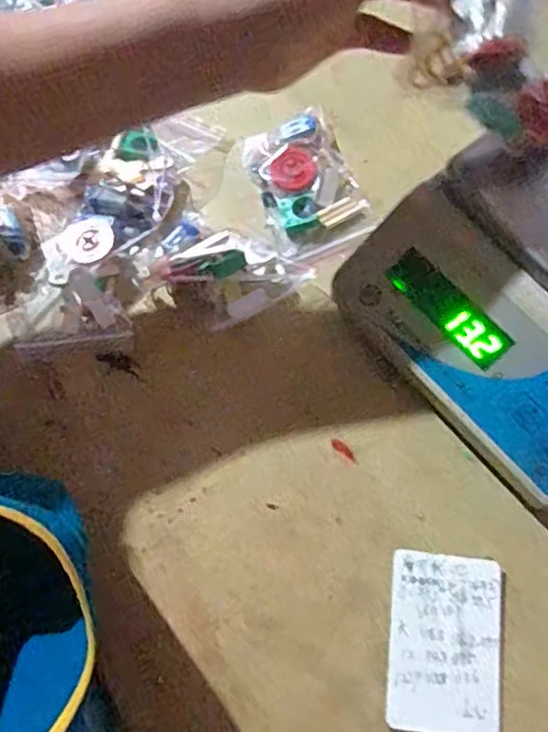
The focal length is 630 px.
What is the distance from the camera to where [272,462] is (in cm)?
39.6

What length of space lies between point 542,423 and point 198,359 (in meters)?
0.21

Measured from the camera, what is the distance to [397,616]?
0.36 metres

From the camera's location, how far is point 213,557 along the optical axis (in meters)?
0.38

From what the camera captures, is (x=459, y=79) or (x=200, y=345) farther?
(x=200, y=345)

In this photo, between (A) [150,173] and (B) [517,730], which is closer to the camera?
(B) [517,730]

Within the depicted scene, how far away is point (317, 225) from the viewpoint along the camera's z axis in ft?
1.44

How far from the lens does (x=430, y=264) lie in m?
0.38

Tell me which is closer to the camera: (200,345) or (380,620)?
(380,620)

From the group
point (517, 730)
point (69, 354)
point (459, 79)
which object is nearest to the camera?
point (459, 79)

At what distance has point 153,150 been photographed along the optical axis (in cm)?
44.5

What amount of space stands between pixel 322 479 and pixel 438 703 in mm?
132

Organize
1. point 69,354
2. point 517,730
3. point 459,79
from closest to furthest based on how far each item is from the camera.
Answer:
point 459,79
point 517,730
point 69,354

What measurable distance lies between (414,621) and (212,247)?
0.849 ft

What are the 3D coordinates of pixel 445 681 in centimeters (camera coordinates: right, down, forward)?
(9.3, 16.9, 35.3)

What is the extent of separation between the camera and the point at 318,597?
1.216ft

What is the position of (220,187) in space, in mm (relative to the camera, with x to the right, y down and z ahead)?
(-39, -132, 452)

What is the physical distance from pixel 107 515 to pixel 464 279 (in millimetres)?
262

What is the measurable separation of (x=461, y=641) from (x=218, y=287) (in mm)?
254

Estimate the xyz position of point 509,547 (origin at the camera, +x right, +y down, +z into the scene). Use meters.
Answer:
(0.136, 0.103, 0.370)

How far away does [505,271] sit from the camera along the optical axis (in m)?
0.36

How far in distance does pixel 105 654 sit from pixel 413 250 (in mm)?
304

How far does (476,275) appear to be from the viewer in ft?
1.21
